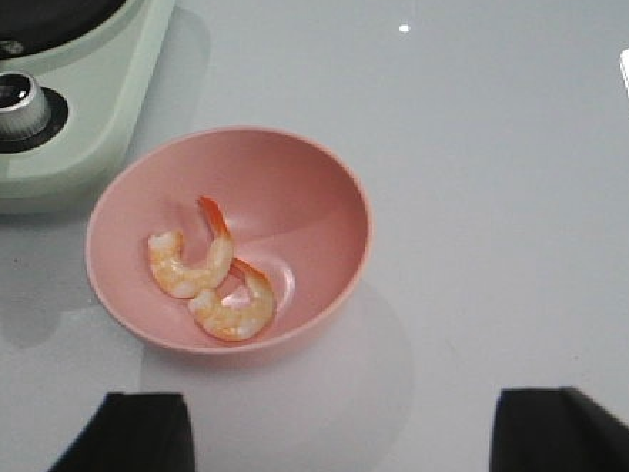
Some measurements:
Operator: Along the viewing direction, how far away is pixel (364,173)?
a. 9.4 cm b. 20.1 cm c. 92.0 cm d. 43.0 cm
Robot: d
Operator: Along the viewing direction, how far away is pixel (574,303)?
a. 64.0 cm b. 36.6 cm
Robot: b
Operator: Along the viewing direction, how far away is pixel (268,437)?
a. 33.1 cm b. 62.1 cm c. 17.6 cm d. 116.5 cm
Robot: a
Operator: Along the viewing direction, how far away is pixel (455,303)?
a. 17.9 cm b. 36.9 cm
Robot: b
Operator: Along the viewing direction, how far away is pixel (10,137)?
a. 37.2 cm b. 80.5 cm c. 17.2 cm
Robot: a
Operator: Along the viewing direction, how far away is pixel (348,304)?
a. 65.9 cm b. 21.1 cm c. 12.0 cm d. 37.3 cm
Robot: d
